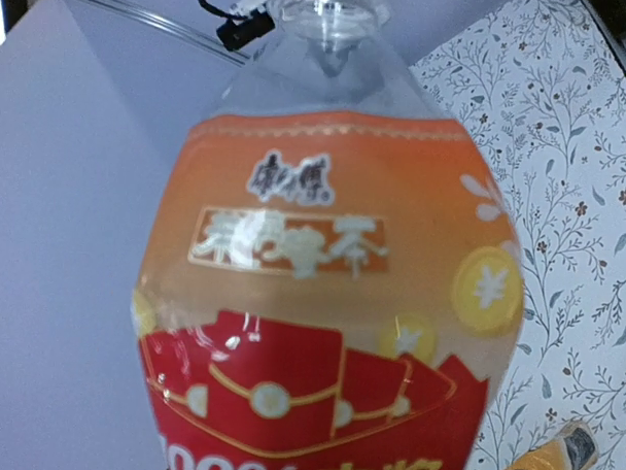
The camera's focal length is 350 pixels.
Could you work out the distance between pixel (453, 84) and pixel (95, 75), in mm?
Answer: 785
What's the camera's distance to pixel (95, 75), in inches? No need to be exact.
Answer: 25
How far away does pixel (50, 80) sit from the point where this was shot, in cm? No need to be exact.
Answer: 58
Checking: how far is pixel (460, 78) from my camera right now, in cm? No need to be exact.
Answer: 61
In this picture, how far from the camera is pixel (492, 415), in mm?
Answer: 377
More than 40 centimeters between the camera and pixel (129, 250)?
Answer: Yes.
